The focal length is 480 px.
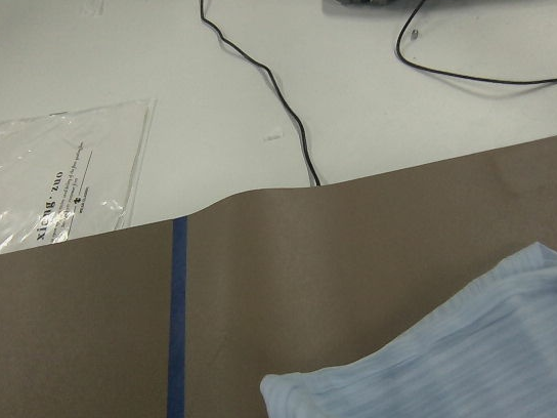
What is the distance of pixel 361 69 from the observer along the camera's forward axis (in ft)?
1.681

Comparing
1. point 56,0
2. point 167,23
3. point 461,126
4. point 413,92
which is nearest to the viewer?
point 461,126

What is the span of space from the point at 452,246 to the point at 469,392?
0.084m

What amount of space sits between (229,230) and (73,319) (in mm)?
109

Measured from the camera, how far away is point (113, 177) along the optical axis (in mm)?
493

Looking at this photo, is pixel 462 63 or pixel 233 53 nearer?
pixel 462 63

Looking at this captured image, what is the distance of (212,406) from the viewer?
24.2 centimetres

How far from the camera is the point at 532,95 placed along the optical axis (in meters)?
0.448

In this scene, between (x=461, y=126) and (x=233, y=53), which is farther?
(x=233, y=53)

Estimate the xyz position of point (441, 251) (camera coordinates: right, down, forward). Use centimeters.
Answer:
(9.0, 2.4, 26.4)

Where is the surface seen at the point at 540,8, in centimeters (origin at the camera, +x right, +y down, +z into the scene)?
(27.8, -21.3, 50.8)

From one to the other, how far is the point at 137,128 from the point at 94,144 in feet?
0.166

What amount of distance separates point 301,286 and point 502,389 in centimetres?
11.1

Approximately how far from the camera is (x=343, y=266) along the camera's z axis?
271mm

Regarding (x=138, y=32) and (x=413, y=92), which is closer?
(x=413, y=92)

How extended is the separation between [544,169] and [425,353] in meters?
0.140

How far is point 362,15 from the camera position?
0.562m

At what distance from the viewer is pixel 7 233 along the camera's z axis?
1.563 ft

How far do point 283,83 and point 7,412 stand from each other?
39.6 cm

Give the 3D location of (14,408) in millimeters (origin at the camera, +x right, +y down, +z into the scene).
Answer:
(-147, 111, 263)

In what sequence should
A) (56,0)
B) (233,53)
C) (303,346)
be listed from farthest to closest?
(56,0)
(233,53)
(303,346)

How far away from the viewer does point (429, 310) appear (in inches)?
9.73

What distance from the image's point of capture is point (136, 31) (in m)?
0.642
